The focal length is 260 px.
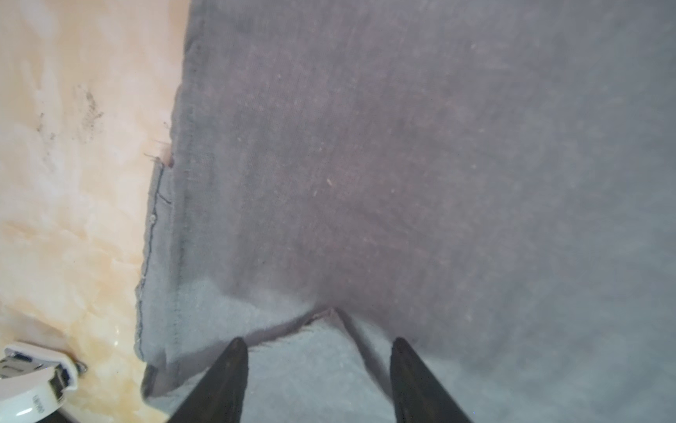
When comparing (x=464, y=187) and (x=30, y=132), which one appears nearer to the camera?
(x=464, y=187)

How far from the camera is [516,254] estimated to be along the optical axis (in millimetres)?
89

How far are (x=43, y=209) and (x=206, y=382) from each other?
0.442 ft

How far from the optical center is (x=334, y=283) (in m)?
0.101

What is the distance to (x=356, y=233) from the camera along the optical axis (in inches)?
3.71

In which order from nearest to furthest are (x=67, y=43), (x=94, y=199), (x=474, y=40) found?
(x=474, y=40) → (x=67, y=43) → (x=94, y=199)

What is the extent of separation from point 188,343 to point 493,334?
129mm

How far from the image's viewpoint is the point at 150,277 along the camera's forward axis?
113mm

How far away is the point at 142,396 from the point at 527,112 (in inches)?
7.84

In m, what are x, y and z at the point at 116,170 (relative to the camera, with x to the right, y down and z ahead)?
(-0.099, -0.017, 0.108)

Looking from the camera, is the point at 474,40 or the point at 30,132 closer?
the point at 474,40

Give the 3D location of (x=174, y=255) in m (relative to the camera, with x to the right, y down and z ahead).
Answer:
(-0.068, 0.017, 0.103)

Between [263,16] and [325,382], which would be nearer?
[263,16]

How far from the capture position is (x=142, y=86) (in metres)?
0.096

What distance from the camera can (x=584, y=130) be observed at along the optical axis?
0.251 ft

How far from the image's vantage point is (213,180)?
9.3 centimetres

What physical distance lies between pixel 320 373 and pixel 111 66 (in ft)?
0.476

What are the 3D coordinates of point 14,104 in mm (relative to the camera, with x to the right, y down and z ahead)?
(-150, -47, 107)

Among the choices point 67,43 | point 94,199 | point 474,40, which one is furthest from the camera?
point 94,199

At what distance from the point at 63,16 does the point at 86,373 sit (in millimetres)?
187

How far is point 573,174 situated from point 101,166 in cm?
17.6

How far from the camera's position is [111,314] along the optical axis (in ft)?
0.446

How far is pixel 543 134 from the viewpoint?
78 millimetres
